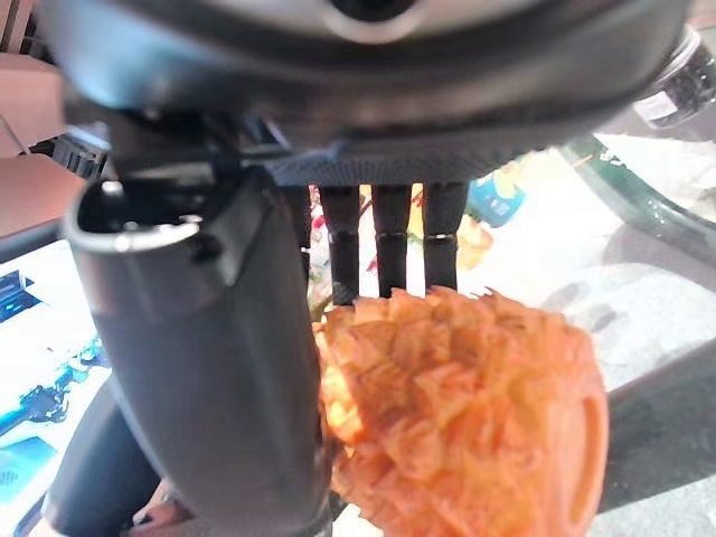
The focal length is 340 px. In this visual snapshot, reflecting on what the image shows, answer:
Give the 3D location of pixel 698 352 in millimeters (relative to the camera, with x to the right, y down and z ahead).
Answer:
(206, 45, 202)

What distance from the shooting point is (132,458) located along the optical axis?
142 mm

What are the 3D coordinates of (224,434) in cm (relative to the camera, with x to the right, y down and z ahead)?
(-2.5, 3.0, 6.5)

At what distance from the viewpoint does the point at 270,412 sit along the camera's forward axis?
0.219 feet

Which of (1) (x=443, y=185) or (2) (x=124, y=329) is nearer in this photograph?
(2) (x=124, y=329)

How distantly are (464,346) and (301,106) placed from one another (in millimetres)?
72

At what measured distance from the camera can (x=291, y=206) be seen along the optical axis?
0.275 feet

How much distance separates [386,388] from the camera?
9.3 centimetres

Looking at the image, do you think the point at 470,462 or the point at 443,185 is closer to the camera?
the point at 470,462

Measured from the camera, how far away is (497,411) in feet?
0.276

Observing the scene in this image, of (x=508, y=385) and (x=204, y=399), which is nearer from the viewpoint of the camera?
(x=204, y=399)

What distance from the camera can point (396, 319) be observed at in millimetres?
103

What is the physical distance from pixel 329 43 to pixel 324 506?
4.08 inches

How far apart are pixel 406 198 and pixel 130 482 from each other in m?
0.164

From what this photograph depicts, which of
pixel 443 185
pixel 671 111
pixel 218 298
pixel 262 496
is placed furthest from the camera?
pixel 671 111

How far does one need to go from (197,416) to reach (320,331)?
4.9 centimetres

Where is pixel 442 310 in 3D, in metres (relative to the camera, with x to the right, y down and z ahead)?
(0.026, 0.009, 0.102)

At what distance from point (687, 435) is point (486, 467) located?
0.195 m

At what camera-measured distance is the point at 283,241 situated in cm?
6.1

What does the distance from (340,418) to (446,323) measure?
4.0cm

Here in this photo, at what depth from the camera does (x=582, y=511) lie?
8.5cm

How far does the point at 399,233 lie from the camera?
0.143 metres

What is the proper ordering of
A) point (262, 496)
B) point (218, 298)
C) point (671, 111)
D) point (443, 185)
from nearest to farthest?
point (218, 298)
point (262, 496)
point (443, 185)
point (671, 111)
